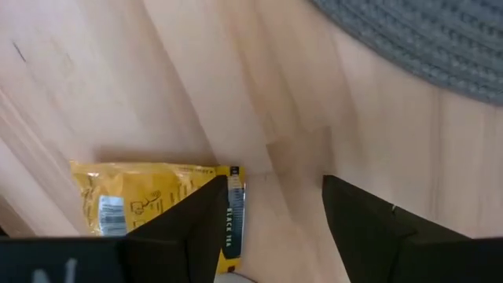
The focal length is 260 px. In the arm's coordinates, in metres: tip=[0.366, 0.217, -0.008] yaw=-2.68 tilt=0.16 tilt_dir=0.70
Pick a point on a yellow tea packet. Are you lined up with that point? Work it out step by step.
Yellow tea packet: pixel (153, 197)
Spot straight below the gripper: (277, 185)
Error right in the image ≈ -0.052 m
Error up in the image ≈ -0.003 m
Image right, in the arm's axes = (cos(yaw), sin(yaw)) = (cos(-2.68), sin(-2.68)) = (-0.895, -0.445)
Image up, in the arm's axes = (-sin(yaw), cos(yaw)) = (0.445, -0.895)
Move = error right × image right + error up × image up = -0.052 × (-0.895, -0.445) + (-0.003) × (0.445, -0.895) = (0.045, 0.026) m
Target = tip + move = (0.366, 0.217) + (0.045, 0.026) = (0.411, 0.243) m
Length of the move = √(0.045² + 0.026²) = 0.052 m
Lined up (within 0.02 m)? 0.052 ≥ 0.02, so no
